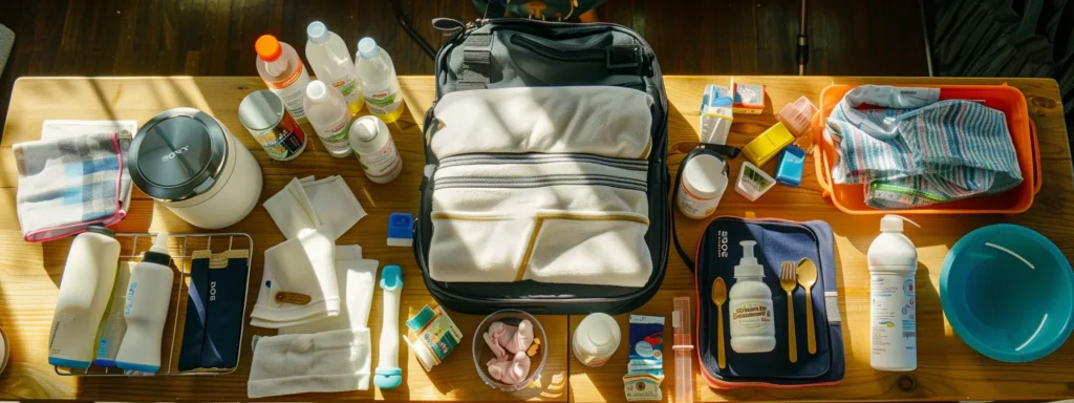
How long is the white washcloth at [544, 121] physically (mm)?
293 mm.

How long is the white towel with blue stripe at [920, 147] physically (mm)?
287 mm.

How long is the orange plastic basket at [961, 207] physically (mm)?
345 mm.

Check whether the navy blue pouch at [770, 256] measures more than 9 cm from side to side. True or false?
True.

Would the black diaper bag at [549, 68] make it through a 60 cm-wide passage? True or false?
True.

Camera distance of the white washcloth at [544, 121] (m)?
1.172 m.

